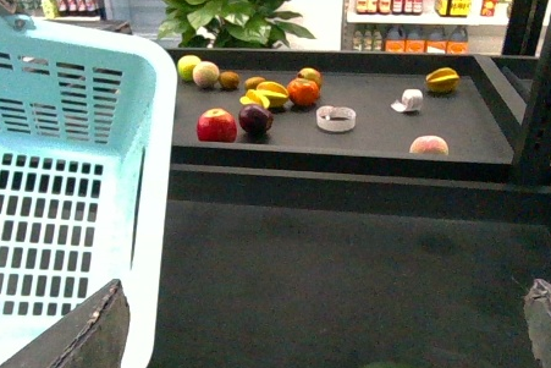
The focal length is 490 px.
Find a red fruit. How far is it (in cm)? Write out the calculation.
Pixel: (218, 126)
Edges: (197, 125), (236, 125)
Apparent span = 236 - 197 = 39 px
Physical span ≈ 9.0 cm
Depth = focal length * physical span / apparent span = 490 * 9.0 / 39 = 113.1 cm
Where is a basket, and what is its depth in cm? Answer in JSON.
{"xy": [27, 133], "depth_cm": 48.5}
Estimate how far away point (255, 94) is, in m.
1.301
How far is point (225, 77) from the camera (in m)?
1.453
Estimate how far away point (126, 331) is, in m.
0.099
